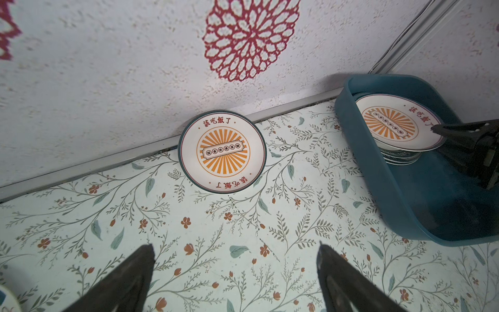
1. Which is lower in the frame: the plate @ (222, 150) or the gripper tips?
the gripper tips
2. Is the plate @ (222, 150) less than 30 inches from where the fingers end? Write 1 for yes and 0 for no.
1
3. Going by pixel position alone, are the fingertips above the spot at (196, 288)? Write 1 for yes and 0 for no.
1
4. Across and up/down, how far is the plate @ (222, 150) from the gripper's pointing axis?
0.9 inches to the left / 2.7 inches down
